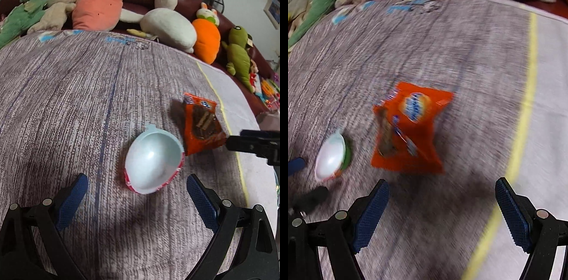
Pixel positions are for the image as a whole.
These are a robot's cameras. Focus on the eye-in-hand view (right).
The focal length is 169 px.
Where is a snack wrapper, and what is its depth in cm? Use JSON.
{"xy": [411, 127], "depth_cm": 14.7}
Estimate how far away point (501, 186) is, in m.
0.108
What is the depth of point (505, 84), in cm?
18.8
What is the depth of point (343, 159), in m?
0.160
